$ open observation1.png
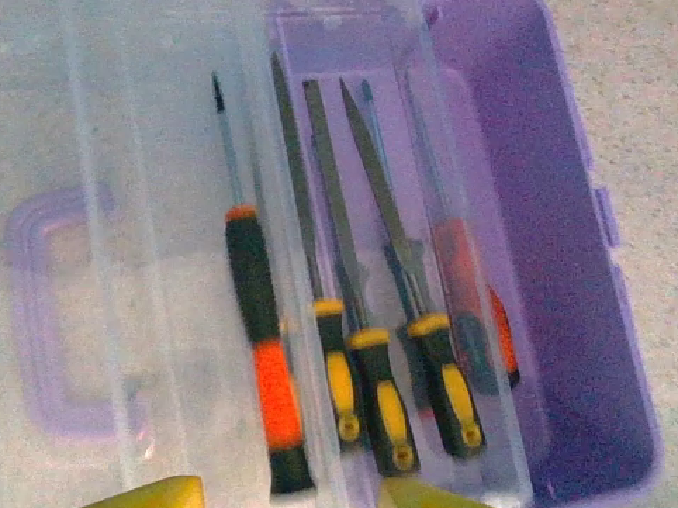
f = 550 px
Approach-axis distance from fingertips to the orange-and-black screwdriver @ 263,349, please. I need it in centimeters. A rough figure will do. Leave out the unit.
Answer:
8
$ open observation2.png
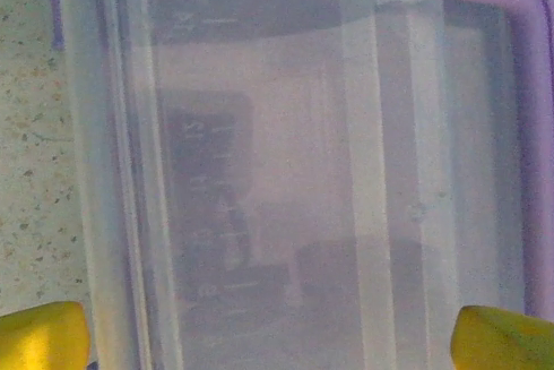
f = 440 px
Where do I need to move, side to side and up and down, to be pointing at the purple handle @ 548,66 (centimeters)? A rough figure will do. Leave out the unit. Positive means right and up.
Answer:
[+15, +1]
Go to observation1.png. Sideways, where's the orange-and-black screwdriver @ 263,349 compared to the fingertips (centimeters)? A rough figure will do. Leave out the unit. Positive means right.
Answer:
-1
